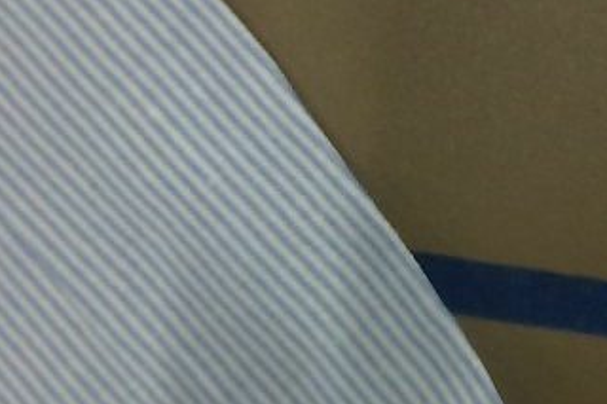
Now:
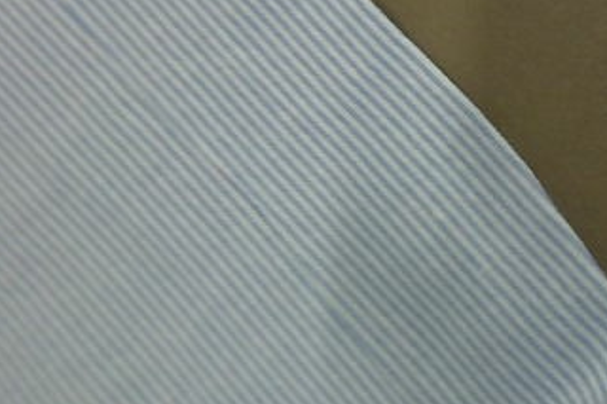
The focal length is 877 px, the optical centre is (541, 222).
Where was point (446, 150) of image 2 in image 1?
[170, 36]
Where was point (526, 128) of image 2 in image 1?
[271, 10]
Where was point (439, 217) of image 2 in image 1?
[159, 118]
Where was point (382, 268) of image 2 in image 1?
[85, 183]
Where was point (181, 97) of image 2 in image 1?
out of view
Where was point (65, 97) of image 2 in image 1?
out of view
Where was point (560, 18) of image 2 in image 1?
out of view
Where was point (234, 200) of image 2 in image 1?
out of view
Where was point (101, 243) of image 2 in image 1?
out of view
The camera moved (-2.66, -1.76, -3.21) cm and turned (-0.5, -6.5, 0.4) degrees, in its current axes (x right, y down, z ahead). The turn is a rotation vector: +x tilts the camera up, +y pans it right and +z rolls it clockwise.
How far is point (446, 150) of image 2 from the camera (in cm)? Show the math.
Match in image 1: (170, 36)
Lens distortion: small
Corrected for the turn = (170, 36) rotated by (0.5, 6.5, -0.4) degrees = (281, 38)
Shift in x = 281 − 446 = -165 px
Pixels from centre = 281 − 541 = -260 px
Depth = (focal length × move right − pixels from centre × move ahead) ÷ shift = (877 × (-2.66) − (-260) × (-3.21)) ÷ (-165) = (-2332.82 − 834.6) ÷ (-165) = -3167.42 ÷ (-165) = 19.2 cm
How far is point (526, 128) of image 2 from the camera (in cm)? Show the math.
Match in image 1: (271, 10)
Lens distortion: small
Corrected for the turn = (271, 10) rotated by (0.5, 6.5, -0.4) degrees = (375, 9)
Shift in x = 375 − 526 = -151 px
Pixels from centre = 375 − 541 = -166 px
Depth = (focal length × move right − pixels from centre × move ahead) ÷ shift = (877 × (-2.66) − (-166) × (-3.21)) ÷ (-151) = (-2332.82 − 532.86) ÷ (-151) = -2865.68 ÷ (-151) = 19.0 cm
